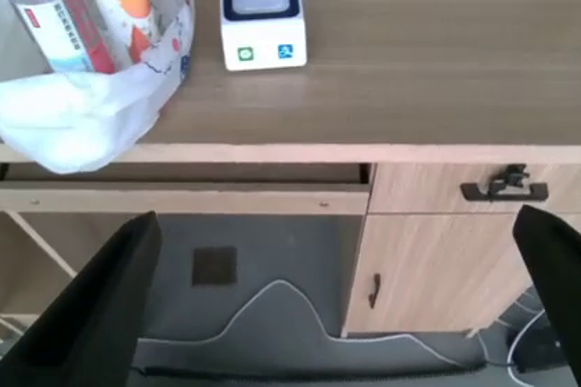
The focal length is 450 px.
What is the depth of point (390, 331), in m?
1.00
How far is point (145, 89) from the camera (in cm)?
44.4
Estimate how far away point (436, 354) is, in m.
1.07
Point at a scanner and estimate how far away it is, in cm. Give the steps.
Location: (263, 31)
Edge pixels: (222, 35), (306, 35)
Apparent span = 306 - 222 = 84 px
Actual span ≈ 9.4 cm
Distance from the camera = focal length * actual span / apparent span = 450 * 9.4 / 84 = 50.4 cm
